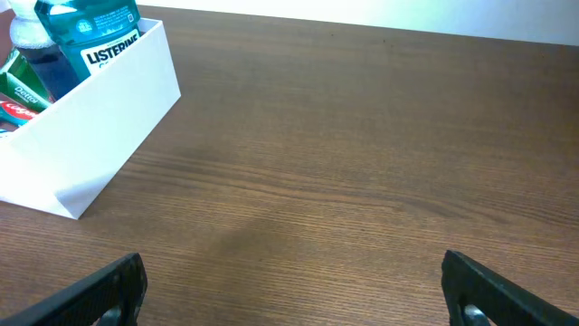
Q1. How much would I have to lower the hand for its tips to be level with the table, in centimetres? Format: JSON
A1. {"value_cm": 13.1}

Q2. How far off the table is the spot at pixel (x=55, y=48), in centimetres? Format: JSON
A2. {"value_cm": 9.7}

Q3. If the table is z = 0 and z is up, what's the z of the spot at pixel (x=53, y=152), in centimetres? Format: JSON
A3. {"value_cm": 6.7}

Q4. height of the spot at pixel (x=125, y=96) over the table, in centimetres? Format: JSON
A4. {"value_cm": 6.0}

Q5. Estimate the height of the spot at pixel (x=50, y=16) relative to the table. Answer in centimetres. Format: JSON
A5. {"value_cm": 12.7}

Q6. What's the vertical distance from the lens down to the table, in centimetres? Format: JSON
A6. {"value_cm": 22.4}

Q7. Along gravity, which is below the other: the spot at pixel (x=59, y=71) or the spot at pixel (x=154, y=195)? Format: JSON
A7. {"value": "spot at pixel (x=154, y=195)"}

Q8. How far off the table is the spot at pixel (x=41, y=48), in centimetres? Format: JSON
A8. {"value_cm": 9.7}

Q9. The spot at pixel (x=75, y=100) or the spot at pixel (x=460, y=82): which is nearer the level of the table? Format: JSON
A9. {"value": "spot at pixel (x=460, y=82)"}

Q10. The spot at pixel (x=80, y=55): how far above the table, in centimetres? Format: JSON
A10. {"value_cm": 9.7}

